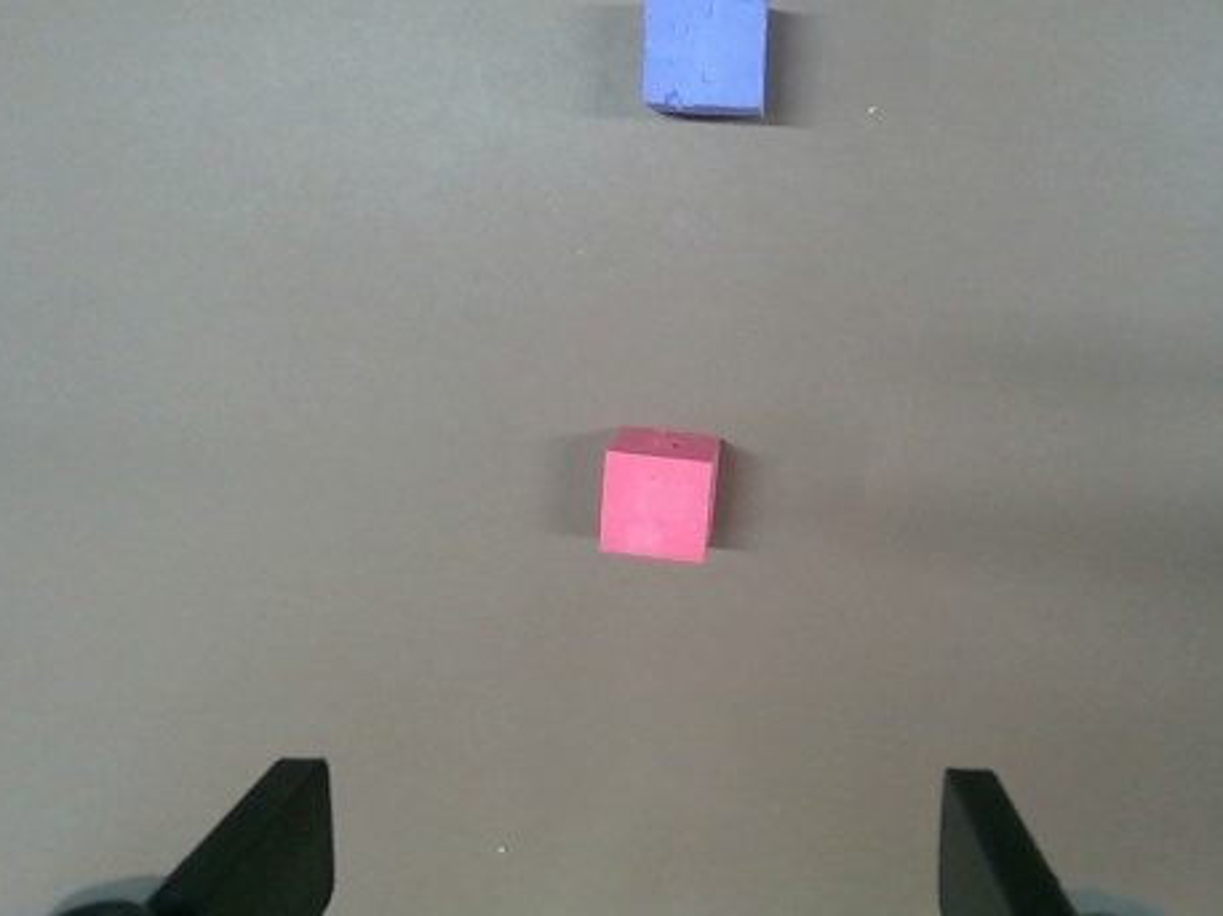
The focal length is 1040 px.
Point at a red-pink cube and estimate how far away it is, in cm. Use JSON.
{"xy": [658, 492], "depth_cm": 57.2}
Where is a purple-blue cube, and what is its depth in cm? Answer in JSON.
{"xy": [708, 49], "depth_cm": 52.0}
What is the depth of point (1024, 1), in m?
0.556
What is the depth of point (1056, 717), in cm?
64.4
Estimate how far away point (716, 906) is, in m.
0.692
